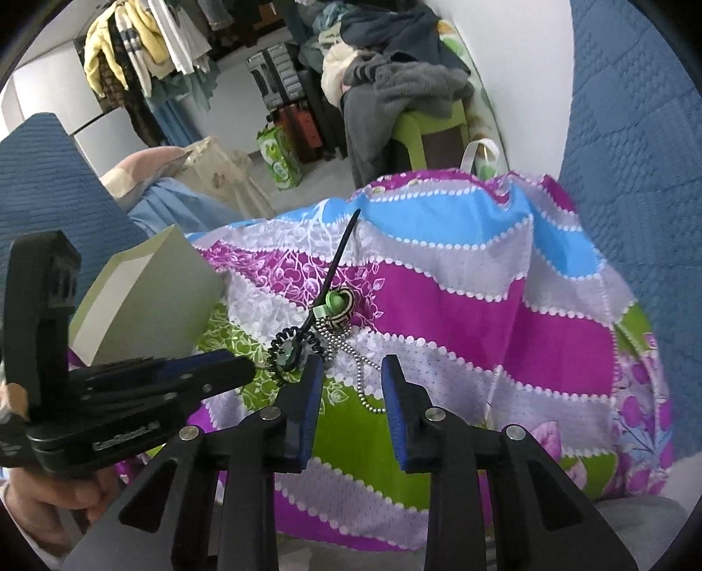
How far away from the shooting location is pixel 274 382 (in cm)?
21.5

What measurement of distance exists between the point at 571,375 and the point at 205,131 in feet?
8.977

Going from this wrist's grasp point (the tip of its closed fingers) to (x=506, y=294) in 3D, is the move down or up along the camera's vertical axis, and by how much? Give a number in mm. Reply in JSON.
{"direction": "up", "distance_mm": 35}

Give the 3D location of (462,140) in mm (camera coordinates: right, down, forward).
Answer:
(322, -429, 624)

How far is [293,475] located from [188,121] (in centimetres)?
269.1

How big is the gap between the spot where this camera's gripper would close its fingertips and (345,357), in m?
0.089

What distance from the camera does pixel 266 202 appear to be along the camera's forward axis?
3.016 feet

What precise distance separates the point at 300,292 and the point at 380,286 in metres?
0.091

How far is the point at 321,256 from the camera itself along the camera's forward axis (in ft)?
0.972

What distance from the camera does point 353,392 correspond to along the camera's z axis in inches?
7.68

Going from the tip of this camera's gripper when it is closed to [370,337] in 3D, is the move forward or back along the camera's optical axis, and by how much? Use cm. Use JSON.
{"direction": "forward", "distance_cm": 9.1}

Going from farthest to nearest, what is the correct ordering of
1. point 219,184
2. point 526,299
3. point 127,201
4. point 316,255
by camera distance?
point 219,184 > point 127,201 > point 316,255 > point 526,299

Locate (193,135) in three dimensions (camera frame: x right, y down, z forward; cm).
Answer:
(-139.3, -142.5, 183.4)

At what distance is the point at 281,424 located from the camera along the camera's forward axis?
74mm

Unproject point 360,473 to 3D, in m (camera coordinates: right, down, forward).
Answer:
(0.008, 0.122, 0.154)

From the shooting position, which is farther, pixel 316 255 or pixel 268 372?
pixel 316 255

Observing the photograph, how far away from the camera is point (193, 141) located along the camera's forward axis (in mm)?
1839

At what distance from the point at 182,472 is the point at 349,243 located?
0.871ft

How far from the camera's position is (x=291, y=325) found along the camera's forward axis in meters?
0.253

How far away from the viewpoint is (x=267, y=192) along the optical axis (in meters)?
1.488

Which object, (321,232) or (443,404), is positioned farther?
(321,232)

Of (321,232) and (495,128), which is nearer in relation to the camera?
(321,232)

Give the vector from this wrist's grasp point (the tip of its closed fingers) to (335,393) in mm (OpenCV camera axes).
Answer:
(-10, 41, 70)

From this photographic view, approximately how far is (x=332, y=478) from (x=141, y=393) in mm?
134

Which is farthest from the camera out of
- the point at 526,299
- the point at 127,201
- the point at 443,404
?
the point at 127,201

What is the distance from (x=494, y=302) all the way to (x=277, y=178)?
144.0 centimetres

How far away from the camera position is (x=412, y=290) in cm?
21.2
